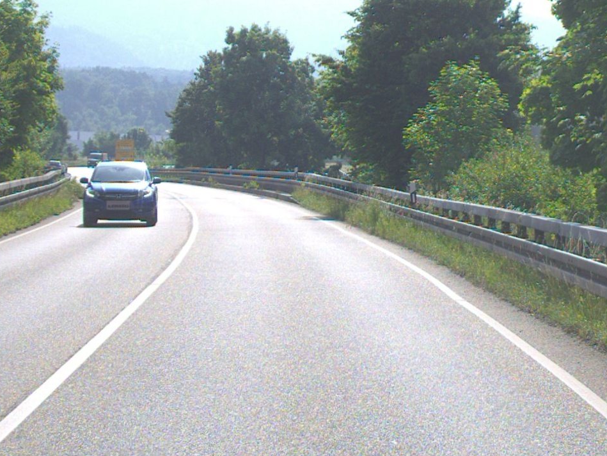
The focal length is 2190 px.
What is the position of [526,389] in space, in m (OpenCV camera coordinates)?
(1.62, 1.16, 15.95)

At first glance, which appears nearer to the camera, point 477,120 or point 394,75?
point 477,120

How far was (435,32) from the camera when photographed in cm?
6662

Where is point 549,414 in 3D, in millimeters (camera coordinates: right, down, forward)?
(1608, 1208, 14301)

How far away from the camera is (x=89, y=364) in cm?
1790

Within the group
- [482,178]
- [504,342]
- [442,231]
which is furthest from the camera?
[482,178]

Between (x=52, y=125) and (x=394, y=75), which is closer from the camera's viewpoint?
(x=394, y=75)

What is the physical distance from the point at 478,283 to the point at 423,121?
3644 cm

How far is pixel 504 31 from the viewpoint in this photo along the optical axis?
65.9 meters

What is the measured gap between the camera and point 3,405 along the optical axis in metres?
14.9

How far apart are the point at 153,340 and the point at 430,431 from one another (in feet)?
23.7

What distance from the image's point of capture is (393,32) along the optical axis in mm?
68134

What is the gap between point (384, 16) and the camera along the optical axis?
67.5 m

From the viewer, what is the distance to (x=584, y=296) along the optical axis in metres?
22.5

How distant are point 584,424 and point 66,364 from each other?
5587mm

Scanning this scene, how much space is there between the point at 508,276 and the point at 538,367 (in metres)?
9.69

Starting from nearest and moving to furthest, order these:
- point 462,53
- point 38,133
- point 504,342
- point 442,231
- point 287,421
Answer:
point 287,421 → point 504,342 → point 442,231 → point 462,53 → point 38,133

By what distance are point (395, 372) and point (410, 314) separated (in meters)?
6.84

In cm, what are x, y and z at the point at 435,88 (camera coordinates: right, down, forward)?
(400, -419, 6614)

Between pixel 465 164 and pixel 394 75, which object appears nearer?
pixel 465 164

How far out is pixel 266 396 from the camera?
15.5 m

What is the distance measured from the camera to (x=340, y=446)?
500 inches

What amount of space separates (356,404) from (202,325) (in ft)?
24.8
